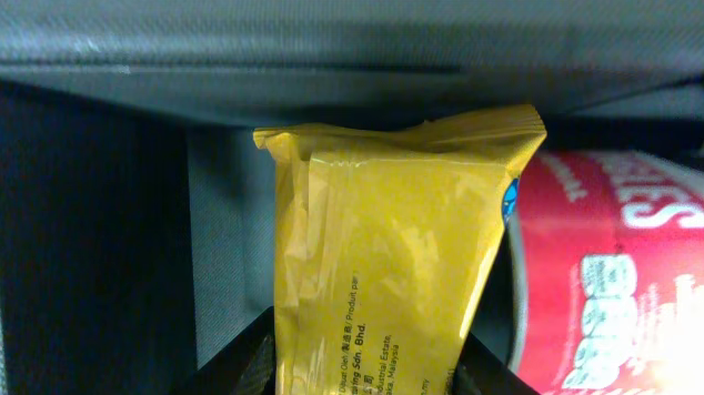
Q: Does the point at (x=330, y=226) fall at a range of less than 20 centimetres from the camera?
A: Yep
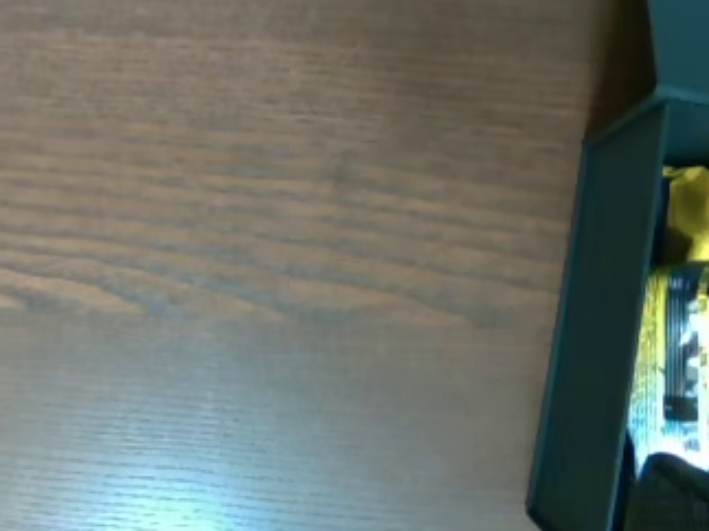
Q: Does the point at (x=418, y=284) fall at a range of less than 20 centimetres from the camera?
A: Nope
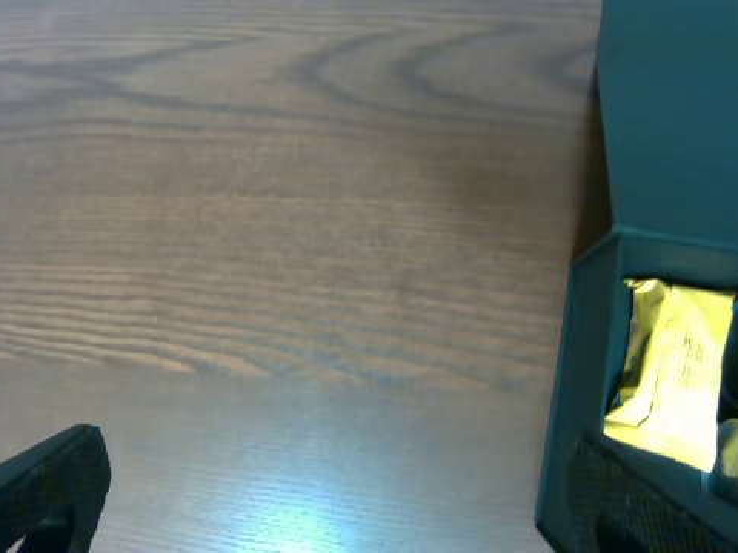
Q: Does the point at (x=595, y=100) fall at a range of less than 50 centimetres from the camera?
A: Yep
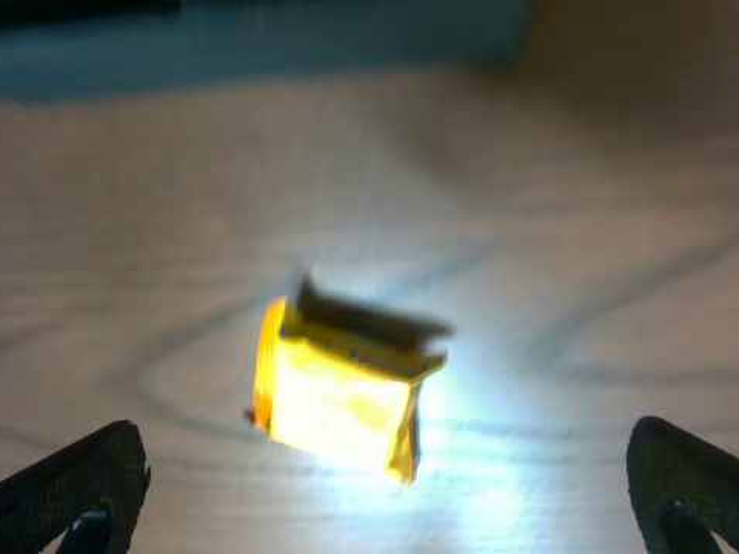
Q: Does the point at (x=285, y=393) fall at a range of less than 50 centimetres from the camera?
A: Yep
